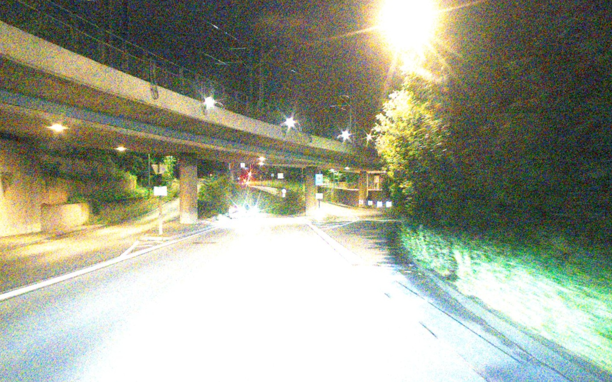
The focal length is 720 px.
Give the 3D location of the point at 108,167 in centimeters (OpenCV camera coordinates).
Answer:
(-2034, -235, 7398)

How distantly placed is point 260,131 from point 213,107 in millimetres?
8748

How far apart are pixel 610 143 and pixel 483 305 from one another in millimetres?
2988

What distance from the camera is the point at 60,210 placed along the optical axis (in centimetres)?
4555

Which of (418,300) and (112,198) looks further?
(112,198)

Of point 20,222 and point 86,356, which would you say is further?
point 20,222

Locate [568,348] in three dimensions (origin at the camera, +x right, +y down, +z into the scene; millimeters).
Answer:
(2646, 1518, 7170)

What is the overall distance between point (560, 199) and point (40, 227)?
36638 mm

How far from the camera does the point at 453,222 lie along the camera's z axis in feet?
52.3

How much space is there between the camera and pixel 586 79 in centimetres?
966

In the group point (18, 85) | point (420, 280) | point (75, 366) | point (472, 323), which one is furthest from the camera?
point (18, 85)

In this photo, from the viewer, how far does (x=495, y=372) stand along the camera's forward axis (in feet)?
22.7

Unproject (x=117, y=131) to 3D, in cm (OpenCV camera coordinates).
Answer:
(-900, -269, 3429)

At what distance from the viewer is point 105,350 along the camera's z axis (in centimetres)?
782

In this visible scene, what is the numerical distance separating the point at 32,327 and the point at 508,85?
879cm

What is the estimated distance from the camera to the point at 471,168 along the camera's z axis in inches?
530

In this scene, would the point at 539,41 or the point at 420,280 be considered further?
the point at 420,280

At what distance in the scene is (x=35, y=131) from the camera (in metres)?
33.8

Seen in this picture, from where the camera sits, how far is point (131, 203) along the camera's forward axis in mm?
71951

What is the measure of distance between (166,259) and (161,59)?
16241 millimetres

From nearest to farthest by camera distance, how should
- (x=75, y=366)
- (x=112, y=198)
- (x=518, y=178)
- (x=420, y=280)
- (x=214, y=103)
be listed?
(x=75, y=366) < (x=518, y=178) < (x=420, y=280) < (x=214, y=103) < (x=112, y=198)

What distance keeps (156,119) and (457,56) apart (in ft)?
85.4

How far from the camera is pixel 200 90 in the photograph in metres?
40.4
